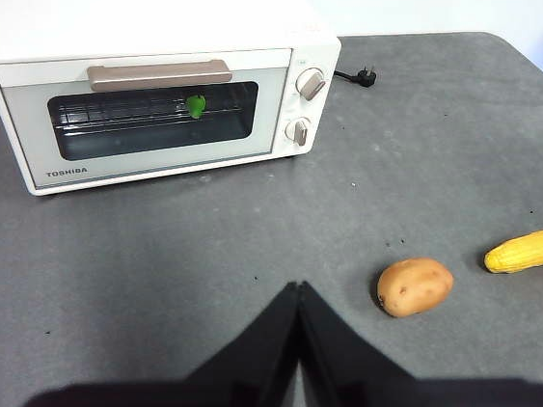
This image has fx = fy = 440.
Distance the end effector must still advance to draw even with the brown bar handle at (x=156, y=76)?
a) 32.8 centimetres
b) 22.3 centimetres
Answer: a) 32.8 centimetres
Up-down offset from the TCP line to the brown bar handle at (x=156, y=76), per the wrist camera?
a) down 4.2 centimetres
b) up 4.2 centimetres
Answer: b) up 4.2 centimetres
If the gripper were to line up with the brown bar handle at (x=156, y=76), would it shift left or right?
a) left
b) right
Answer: a) left
